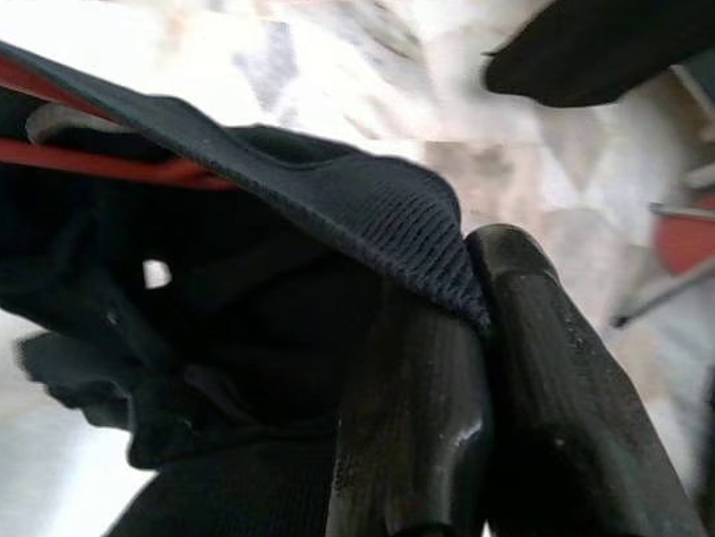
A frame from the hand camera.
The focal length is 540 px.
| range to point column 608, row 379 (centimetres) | 5.9 |
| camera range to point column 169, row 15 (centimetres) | 89.2 |
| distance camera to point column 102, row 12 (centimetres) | 84.6 |
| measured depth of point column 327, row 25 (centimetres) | 103.6 |
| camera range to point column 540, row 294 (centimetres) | 6.6 |
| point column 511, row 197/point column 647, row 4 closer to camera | point column 647, row 4 |
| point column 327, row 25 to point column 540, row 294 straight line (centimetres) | 108.1 |
